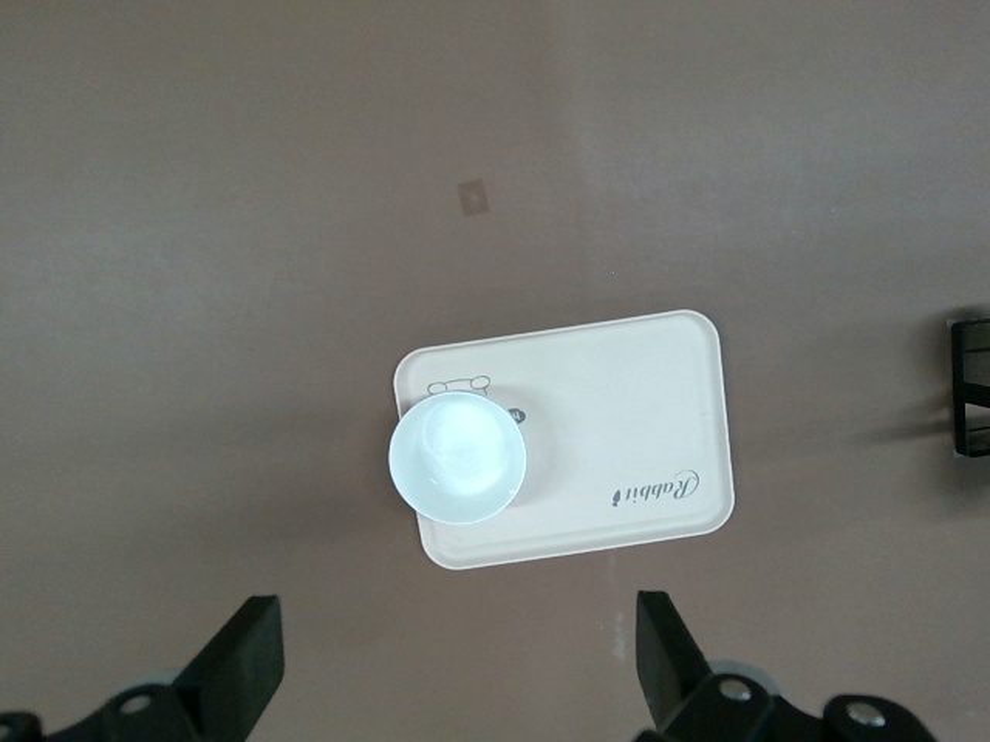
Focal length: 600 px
the tray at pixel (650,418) depth along approach from the jaw tips - 408 mm
the bowl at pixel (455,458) distance (gripper tips) - 399 mm
L/R of the tray w.r.t. gripper - Right
